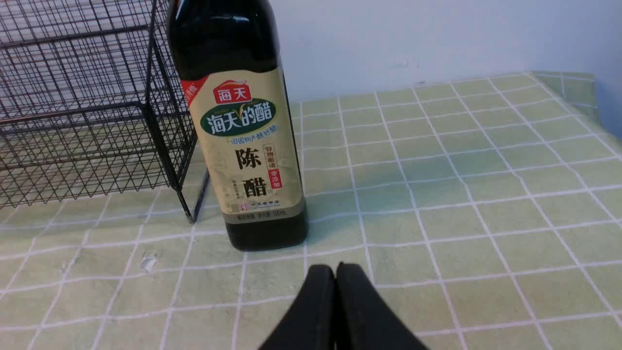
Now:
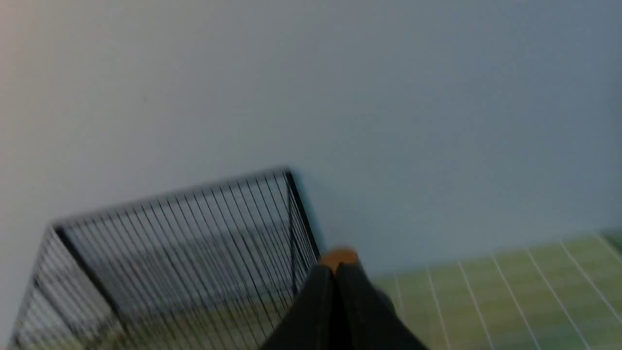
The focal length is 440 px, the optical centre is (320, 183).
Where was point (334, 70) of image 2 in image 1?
out of view
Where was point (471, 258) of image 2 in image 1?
[389, 87]
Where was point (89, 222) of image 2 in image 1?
out of view
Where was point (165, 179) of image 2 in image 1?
out of view
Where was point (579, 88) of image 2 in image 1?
out of view
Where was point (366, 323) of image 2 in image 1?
on the gripper
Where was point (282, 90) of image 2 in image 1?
out of view
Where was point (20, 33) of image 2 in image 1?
out of view
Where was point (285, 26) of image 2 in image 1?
out of view
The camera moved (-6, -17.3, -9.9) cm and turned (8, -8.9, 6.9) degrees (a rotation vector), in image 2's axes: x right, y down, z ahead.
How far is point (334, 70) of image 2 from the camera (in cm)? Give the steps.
Same point in image 1: out of view, so can't triangulate
Depth by eye ≈ 52.6 cm
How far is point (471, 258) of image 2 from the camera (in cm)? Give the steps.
Same point in image 1: (389, 87)
Lens distortion: small
Without the rotation = (389, 87) rotated by (-8, 8.9, -6.9) degrees = (450, 136)
Shift in y = 136 - 258 = -122 px
Pixels from centre = 136 - 183 = -47 px
Depth = (focal length × move down - pixels from centre × move ahead) / shift = (440 × (-17.3) - (-47) × (-9.9)) / (-122) = (-7612 - 465.3) / (-122) = -8077.3 / (-122) = 66.2 cm
